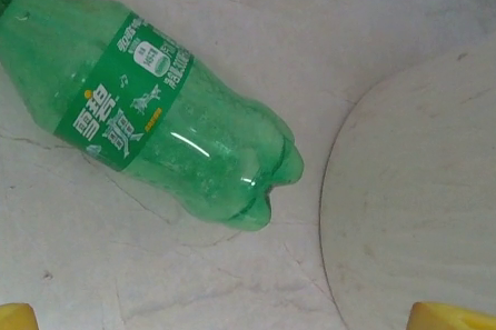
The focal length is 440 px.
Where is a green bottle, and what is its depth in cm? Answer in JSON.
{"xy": [99, 78], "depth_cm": 15.6}
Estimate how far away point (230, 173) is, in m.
0.18
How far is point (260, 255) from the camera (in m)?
0.24
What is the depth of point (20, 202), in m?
0.20
